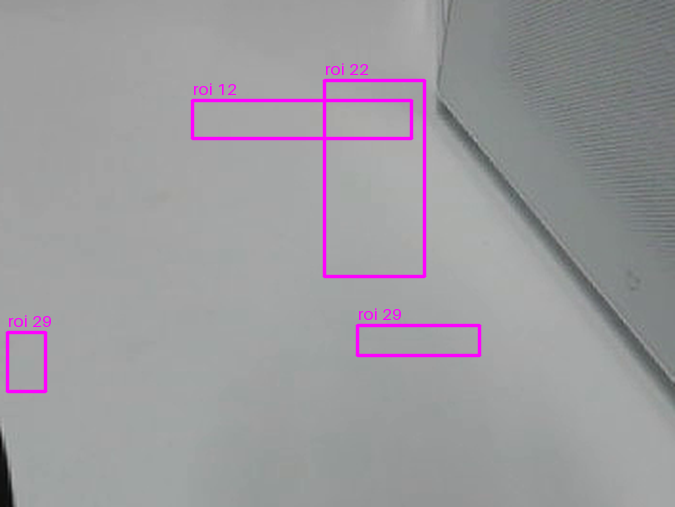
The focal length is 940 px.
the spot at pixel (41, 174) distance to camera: 0.508 m
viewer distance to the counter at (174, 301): 0.452 m
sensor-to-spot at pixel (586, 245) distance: 0.433 m
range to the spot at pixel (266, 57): 0.581 m
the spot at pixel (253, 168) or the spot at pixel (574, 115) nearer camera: the spot at pixel (574, 115)
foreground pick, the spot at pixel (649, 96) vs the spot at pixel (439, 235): the spot at pixel (649, 96)
